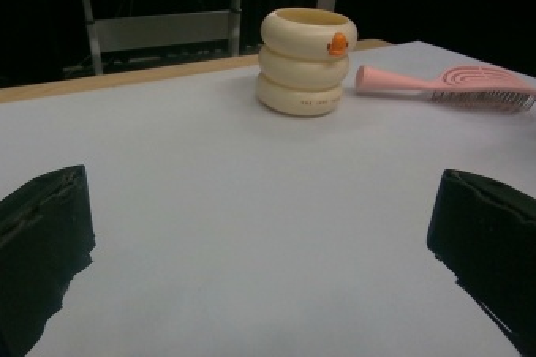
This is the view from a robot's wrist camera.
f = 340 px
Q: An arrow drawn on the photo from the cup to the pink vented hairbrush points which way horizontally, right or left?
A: right
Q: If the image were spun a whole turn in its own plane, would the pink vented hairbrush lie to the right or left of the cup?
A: right
